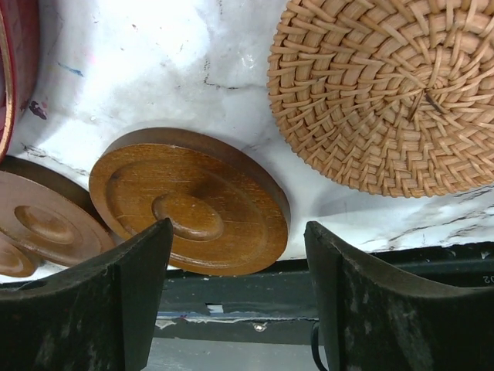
Which way should the red tray at x=19, y=15 slide to reach the nearer side edge of the photo, right or left?
Answer:
left
Would a gripper entering from the right border of the photo reach the woven coaster at x=381, y=84 sooner than one entering from the left border?
Answer:
yes
